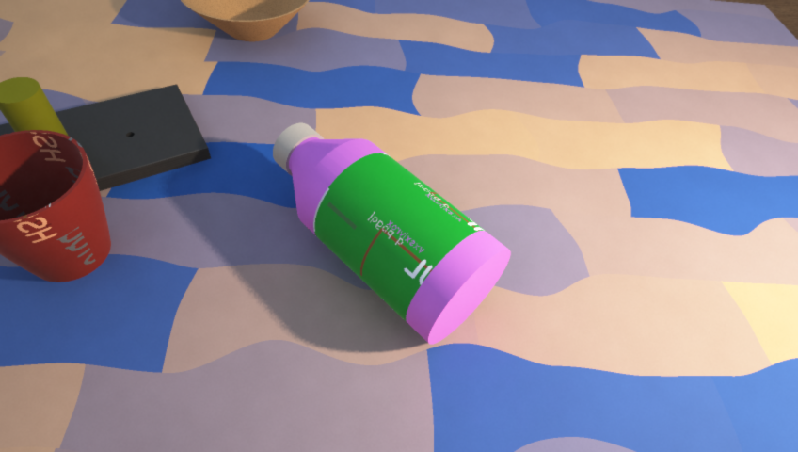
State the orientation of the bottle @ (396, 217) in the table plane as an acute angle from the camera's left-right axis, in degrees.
45
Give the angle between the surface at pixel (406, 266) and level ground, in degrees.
47
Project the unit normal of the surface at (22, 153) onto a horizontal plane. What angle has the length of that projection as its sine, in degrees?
84
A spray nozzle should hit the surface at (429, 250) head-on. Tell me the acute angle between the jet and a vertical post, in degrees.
23
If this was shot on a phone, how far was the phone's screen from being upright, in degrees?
51
